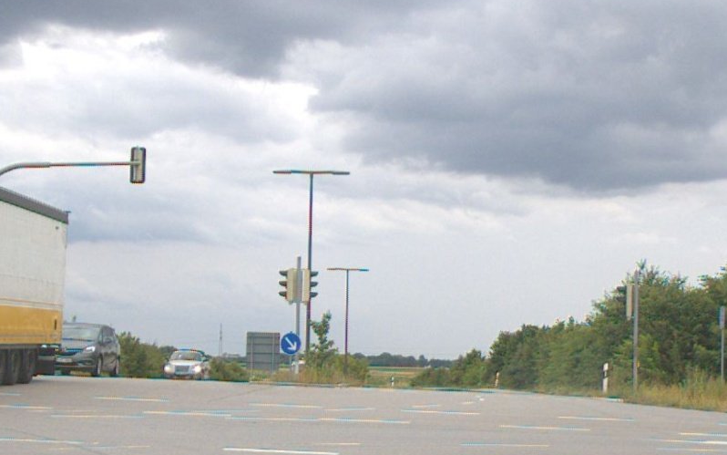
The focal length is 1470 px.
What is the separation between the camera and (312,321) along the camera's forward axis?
47846 millimetres

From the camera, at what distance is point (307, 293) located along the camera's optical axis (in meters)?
43.8

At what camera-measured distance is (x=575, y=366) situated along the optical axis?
58283mm

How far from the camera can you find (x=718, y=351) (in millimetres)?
47087

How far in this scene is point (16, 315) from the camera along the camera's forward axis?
1284 inches

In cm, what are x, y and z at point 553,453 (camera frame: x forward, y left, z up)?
(1868, -244, -276)

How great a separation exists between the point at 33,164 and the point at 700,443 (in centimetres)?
2775

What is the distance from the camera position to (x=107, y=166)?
44397mm

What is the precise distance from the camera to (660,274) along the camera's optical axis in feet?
196

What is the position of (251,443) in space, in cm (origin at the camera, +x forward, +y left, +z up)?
(1864, 142, -261)

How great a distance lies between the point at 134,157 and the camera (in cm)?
4470

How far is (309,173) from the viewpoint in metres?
49.3

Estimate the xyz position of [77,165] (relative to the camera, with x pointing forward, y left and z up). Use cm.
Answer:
(4443, 852, 173)
